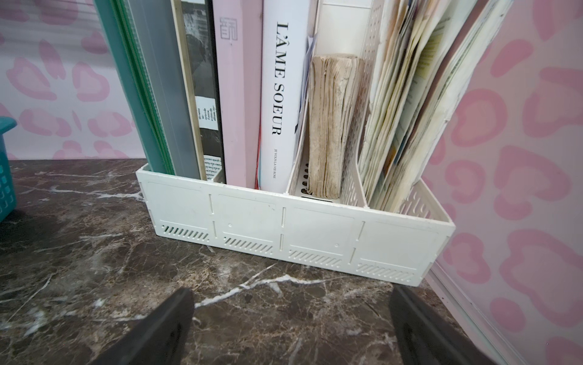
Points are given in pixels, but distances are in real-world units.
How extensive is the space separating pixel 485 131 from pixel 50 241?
0.561 m

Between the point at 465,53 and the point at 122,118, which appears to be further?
the point at 122,118

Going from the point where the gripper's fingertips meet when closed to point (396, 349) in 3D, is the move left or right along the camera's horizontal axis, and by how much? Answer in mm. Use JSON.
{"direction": "right", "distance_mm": 98}

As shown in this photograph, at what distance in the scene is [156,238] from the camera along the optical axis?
0.262 m

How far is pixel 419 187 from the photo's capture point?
25.4 cm

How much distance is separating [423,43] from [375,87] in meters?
0.051

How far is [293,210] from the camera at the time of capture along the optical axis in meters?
0.210

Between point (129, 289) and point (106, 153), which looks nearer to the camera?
point (129, 289)

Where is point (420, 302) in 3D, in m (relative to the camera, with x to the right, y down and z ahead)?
(0.053, 0.044, 0.081)

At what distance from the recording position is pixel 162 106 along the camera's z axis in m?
0.203

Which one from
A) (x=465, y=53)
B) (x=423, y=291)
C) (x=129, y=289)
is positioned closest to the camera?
(x=465, y=53)

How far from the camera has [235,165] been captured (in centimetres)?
21.3

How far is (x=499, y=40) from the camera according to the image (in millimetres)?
251

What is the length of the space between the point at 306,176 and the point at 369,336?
0.244m

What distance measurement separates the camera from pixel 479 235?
277 millimetres

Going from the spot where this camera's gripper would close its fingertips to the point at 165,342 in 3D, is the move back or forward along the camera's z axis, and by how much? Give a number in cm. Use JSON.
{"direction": "back", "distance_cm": 1.8}

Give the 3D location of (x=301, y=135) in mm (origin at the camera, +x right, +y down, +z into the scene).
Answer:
(17, -58, 268)

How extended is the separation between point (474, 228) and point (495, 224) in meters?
0.025

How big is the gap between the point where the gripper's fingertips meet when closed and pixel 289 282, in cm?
14.5

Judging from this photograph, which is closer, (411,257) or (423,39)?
(423,39)

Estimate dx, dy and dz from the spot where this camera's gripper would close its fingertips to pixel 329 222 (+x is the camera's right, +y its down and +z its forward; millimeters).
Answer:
(41, -13, 115)

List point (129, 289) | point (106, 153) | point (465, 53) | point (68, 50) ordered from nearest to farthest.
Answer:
point (465, 53) → point (129, 289) → point (68, 50) → point (106, 153)

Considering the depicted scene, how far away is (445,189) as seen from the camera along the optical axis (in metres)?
0.320

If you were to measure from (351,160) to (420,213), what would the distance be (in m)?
0.109

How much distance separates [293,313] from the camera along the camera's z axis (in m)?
0.204

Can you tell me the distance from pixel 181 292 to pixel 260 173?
0.191 meters

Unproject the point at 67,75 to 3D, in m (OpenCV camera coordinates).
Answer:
(-0.396, -0.180, 0.364)
